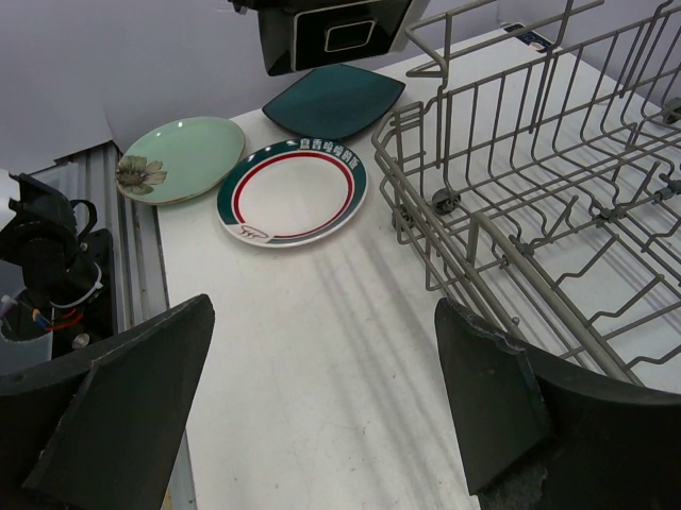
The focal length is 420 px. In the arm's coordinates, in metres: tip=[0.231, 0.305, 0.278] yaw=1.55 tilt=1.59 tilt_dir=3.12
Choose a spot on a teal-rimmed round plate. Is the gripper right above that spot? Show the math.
Teal-rimmed round plate: pixel (296, 190)
Going straight down, the gripper lands at: (371, 479)
Offset right in the image ≈ -0.086 m
Offset up in the image ≈ 0.351 m
Image right, in the arm's axes = (cos(yaw), sin(yaw)) = (cos(1.55), sin(1.55)) = (0.021, 1.000)
Image up, in the arm's axes = (-sin(yaw), cos(yaw)) = (-1.000, 0.021)
Move = offset right * image right + offset up * image up = -0.086 * (0.021, 1.000) + 0.351 * (-1.000, 0.021) = (-0.353, -0.079) m
Target = tip + move = (0.231, 0.305) + (-0.353, -0.079) = (-0.122, 0.226) m
Distance to move = sqrt((-0.353)^2 + (-0.079)^2) = 0.362 m
Lined up (within 0.02 m)? 0.362 >= 0.02, so no
